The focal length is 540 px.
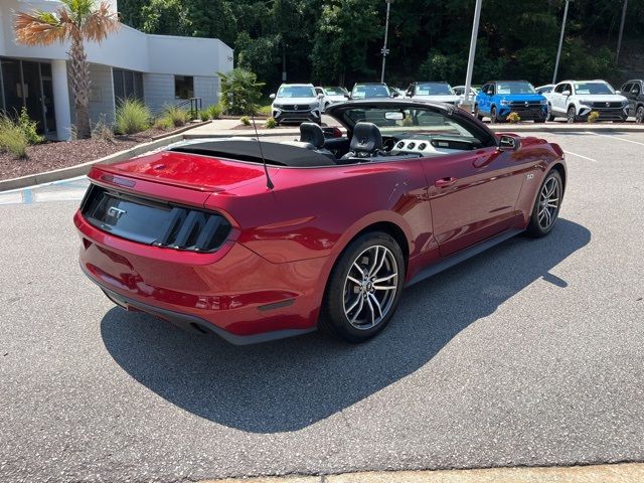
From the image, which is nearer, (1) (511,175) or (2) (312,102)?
(1) (511,175)

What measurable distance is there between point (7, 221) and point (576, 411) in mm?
6486

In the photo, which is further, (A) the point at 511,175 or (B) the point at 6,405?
(A) the point at 511,175

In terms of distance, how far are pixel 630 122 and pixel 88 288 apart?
71.9 feet

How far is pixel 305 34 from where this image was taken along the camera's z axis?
4838 cm

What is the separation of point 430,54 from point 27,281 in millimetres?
48307

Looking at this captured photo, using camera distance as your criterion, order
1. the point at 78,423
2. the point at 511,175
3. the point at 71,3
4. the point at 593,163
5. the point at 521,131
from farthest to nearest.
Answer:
the point at 521,131 → the point at 71,3 → the point at 593,163 → the point at 511,175 → the point at 78,423

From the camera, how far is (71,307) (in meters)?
4.11

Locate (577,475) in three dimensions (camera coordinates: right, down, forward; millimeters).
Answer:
(1132, 1038, 2404)

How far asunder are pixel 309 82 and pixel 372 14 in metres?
8.22

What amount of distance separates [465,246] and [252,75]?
845 inches

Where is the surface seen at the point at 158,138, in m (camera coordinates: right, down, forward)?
(-4.41, -2.78, 14.63)

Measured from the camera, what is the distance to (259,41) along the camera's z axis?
46.5 m

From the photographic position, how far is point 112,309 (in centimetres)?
409

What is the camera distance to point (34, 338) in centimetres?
362

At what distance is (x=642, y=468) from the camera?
96.2 inches

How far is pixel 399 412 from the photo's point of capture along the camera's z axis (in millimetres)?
2848

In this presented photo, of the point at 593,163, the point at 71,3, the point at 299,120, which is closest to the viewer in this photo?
the point at 593,163

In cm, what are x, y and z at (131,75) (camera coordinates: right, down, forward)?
(-985, -855, 2798)

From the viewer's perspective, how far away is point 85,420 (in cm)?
277

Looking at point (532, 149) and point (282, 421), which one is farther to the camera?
point (532, 149)

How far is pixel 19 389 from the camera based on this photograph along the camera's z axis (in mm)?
3033

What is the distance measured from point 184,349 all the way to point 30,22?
13281 millimetres
